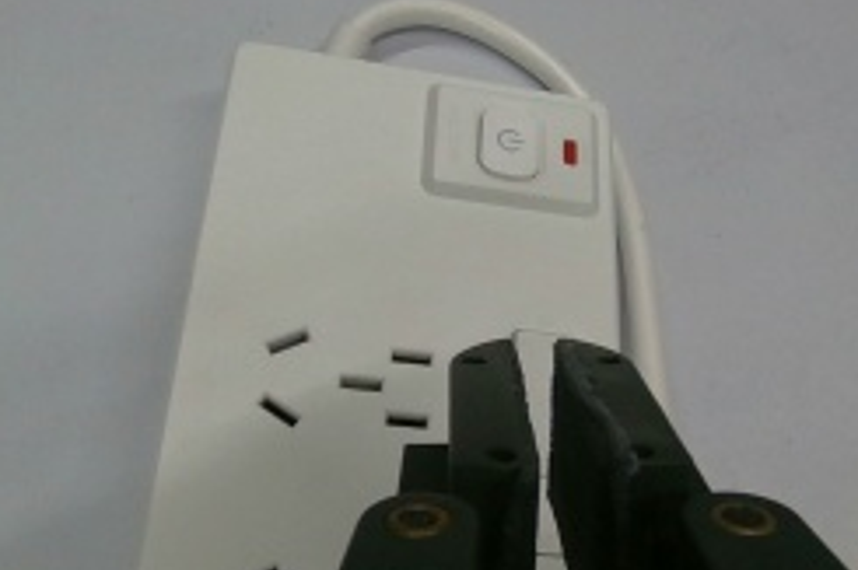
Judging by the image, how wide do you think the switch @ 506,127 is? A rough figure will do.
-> 12 mm
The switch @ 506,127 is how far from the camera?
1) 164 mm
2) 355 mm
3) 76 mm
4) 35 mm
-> 1) 164 mm
